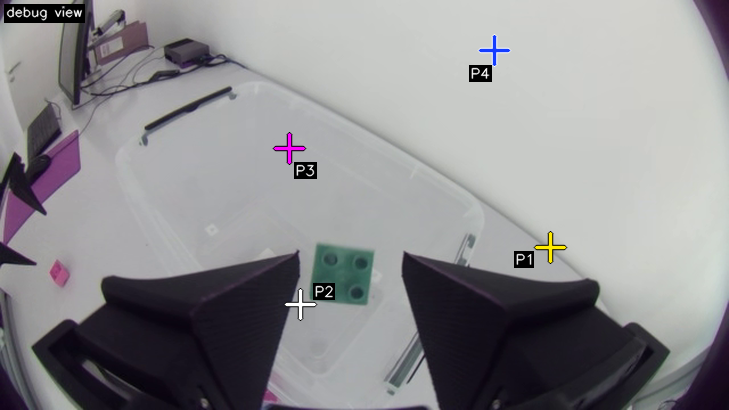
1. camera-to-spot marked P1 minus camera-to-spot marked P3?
My estimate is 84mm.
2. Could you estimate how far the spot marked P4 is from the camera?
Somewhere near 322mm.
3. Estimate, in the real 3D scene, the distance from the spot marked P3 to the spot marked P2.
Approximately 199mm.
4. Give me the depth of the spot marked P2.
The depth is 282mm.
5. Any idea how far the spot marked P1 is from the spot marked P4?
Approximately 399mm.
